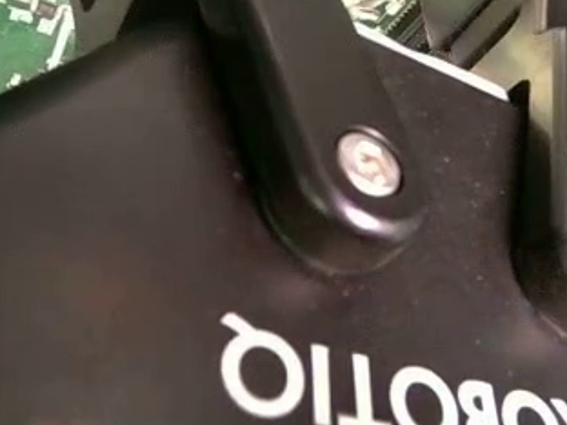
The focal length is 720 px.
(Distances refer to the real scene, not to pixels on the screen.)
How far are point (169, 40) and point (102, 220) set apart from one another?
0.03 m

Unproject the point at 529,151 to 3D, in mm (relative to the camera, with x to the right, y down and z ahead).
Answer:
(34, -9, 99)

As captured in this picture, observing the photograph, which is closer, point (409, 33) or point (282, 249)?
point (282, 249)

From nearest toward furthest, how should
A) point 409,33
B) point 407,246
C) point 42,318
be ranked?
point 42,318
point 407,246
point 409,33

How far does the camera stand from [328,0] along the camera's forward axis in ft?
0.28

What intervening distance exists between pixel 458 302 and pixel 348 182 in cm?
2.0

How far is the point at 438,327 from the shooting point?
76mm

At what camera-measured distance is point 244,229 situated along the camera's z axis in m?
0.07

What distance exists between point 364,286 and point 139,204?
2.4 cm

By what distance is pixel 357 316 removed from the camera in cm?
7.1

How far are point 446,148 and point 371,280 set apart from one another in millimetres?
26

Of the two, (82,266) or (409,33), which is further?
(409,33)

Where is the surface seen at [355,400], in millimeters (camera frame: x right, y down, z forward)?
(7, 17, 67)

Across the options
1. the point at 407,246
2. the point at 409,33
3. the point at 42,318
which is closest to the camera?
the point at 42,318

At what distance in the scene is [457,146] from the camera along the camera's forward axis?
9.3 cm

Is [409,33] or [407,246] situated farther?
[409,33]

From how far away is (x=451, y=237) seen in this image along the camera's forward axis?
83 mm

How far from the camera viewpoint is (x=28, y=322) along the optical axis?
0.06 metres

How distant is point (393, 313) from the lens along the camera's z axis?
74 mm

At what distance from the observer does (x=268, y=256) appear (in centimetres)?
7.1

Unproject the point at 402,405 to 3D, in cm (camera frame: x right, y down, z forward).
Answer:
(1.1, 1.8, 6.8)
